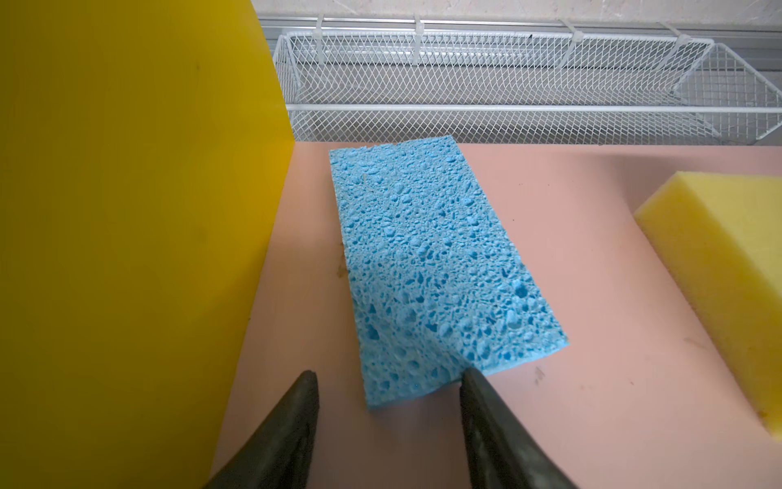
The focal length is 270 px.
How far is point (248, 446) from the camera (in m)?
0.06
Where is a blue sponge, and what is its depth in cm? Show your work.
Pixel: (452, 308)
Opposite edges: (349, 279), (518, 253)
Size in the image = sqrt((518 - 349)^2 + (279 - 253)^2) = 171 px
Real size ≈ 7.1 cm
Distance from the camera = focal length * real size / size in the image = 270 * 7.1 / 171 = 11.2 cm
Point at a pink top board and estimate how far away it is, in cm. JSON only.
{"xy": [633, 408], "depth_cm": 10.0}
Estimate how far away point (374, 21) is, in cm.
25.3
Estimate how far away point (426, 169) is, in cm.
14.6
